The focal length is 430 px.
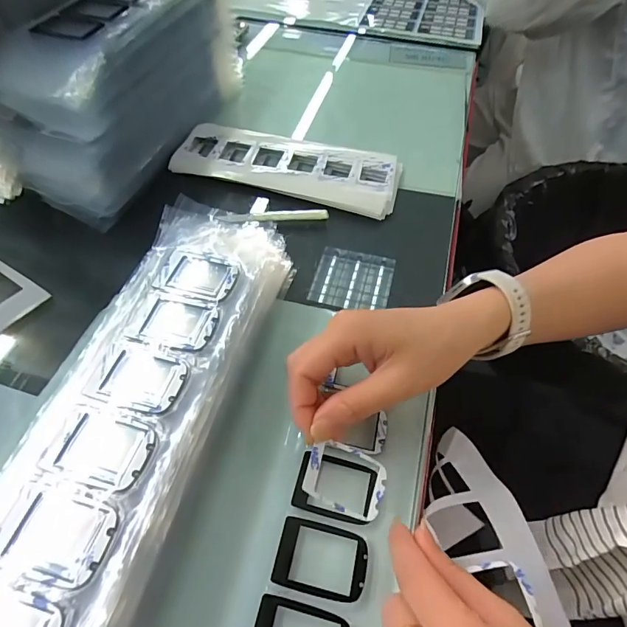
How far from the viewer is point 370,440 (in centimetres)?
28.8

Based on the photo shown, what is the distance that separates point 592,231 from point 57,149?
0.996m

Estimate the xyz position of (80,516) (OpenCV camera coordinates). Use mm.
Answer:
(-109, 95, 201)

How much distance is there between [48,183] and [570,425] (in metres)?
0.546

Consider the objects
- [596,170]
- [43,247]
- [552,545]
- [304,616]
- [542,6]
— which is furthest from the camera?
[596,170]

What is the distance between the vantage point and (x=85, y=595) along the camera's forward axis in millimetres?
184

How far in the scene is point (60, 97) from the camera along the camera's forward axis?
0.331 m

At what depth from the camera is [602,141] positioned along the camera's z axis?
3.042 ft

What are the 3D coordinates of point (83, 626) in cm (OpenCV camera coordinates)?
(-9.6, 13.1, 18.0)

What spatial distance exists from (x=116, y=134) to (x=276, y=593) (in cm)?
38.6

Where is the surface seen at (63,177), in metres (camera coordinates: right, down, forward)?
(-0.221, -0.120, 0.378)

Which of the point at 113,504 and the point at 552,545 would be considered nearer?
the point at 113,504

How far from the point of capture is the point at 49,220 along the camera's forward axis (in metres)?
0.441

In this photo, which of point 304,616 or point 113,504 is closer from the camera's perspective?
point 113,504

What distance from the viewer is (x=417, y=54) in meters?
0.657

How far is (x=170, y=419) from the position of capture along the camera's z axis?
23.1 cm

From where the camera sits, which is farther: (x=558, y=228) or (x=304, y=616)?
(x=558, y=228)

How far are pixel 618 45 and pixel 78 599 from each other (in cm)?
111.3

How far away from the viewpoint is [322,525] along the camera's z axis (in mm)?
257

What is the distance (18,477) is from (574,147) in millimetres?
1201

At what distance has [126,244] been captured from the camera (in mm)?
483

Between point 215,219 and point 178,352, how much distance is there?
118 mm

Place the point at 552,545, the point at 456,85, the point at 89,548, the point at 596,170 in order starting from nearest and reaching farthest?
the point at 89,548, the point at 552,545, the point at 456,85, the point at 596,170
